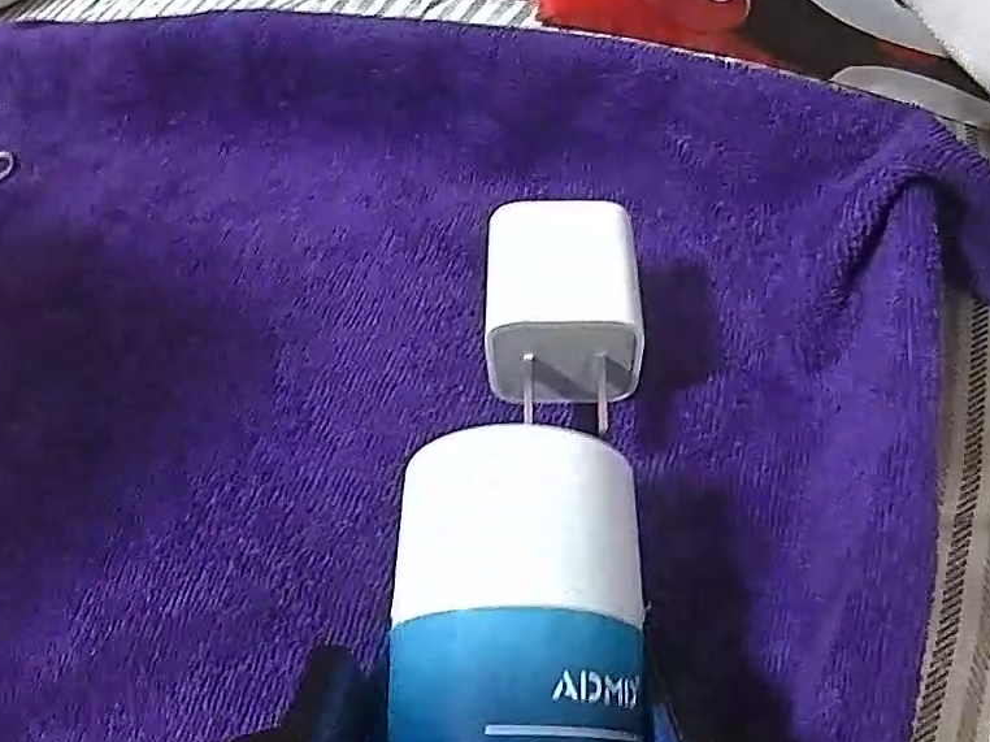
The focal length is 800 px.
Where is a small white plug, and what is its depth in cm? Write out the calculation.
Location: (560, 263)
Endpoints: (563, 202), (563, 402)
Apparent span = 402 - 202 = 200 px
Real span: about 3.7 cm
Depth = focal length * real span / apparent span = 800 * 3.7 / 200 = 14.8 cm
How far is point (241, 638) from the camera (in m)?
0.135
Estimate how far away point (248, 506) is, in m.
0.147
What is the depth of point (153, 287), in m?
0.175
